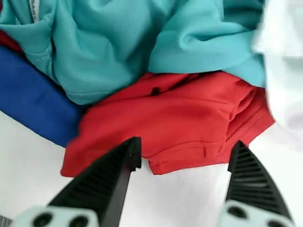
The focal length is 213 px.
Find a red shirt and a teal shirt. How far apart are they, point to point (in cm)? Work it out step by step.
Red shirt: pixel (180, 113), depth ~ 13.6 cm
Teal shirt: pixel (118, 42), depth ~ 14.5 cm
Offset in the image plane ~ 6.3 cm
Depth offset = 14.5 - 13.6 = 0.9 cm
Total distance = sqrt(offset in the image plane**2 + depth offset**2) = sqrt(6.3**2 + 0.9**2) = 6.4 cm
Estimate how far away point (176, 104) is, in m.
0.133
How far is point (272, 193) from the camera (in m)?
0.085
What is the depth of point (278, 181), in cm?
19.2
